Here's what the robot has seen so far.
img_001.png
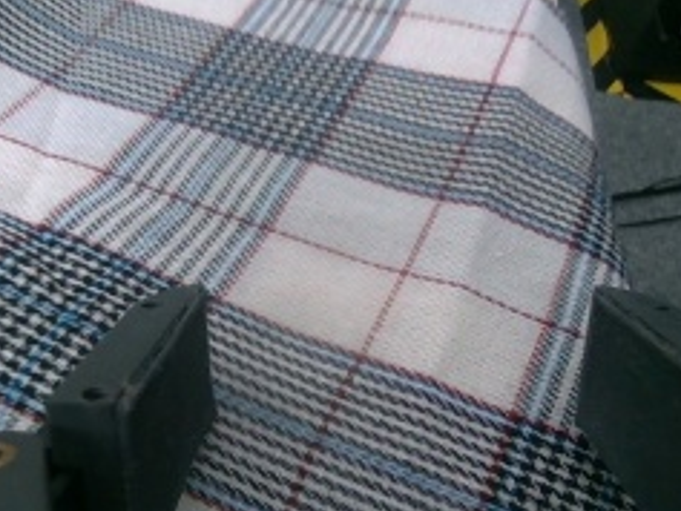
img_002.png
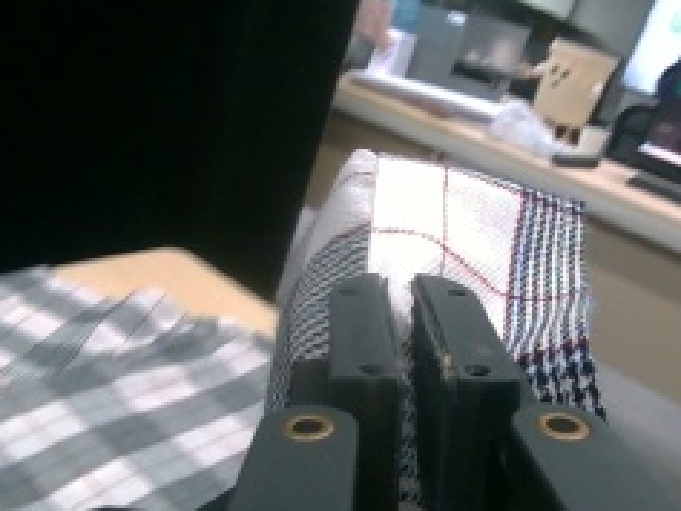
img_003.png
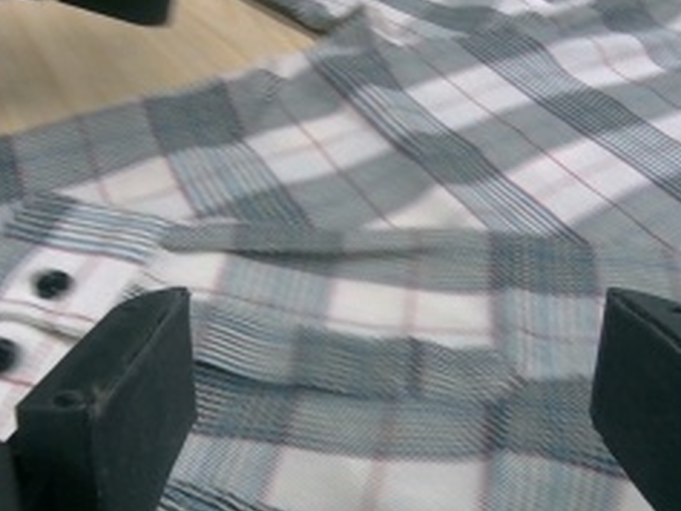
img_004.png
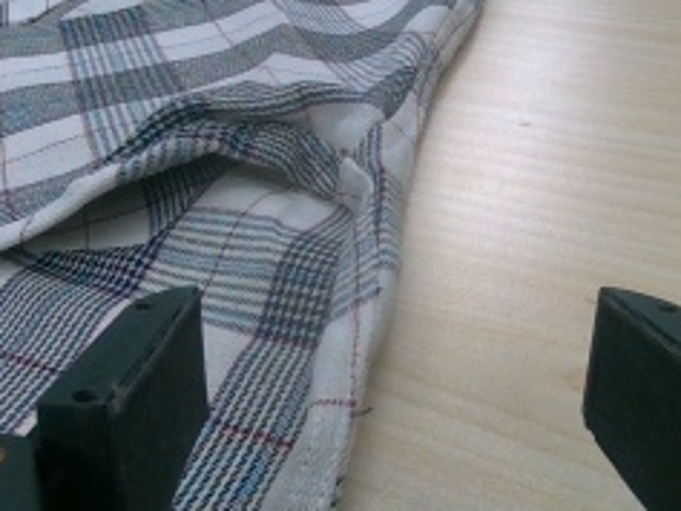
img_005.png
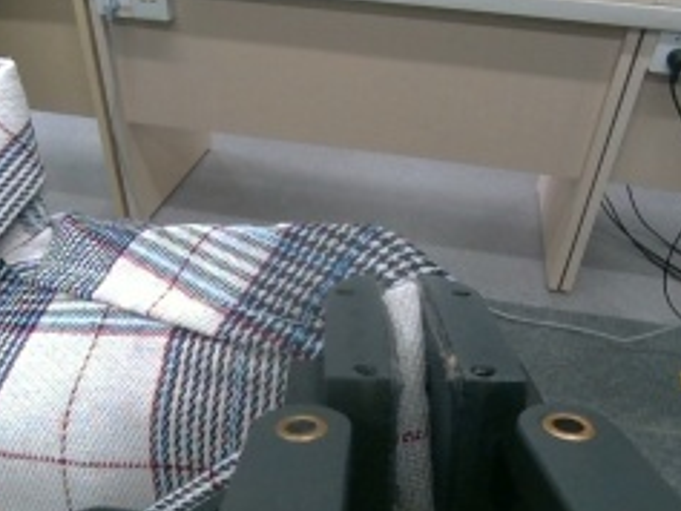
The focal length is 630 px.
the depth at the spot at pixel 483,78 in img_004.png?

Somewhere near 26.6 centimeters.

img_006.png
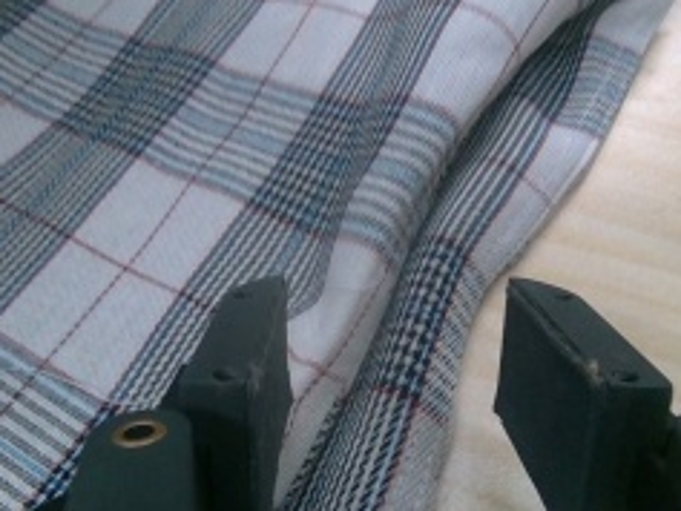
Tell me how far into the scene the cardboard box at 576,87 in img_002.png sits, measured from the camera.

Looks like 197.5 centimeters.

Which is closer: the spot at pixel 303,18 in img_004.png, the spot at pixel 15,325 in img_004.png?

The spot at pixel 15,325 in img_004.png, I think.

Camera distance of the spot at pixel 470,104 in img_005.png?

It's 140.1 centimeters away.

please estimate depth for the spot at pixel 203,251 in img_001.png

Close to 12.7 centimeters.

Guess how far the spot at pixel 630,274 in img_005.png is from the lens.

Estimated at 171.3 centimeters.

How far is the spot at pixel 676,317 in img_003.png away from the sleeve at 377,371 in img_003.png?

Looks like 11.4 centimeters.

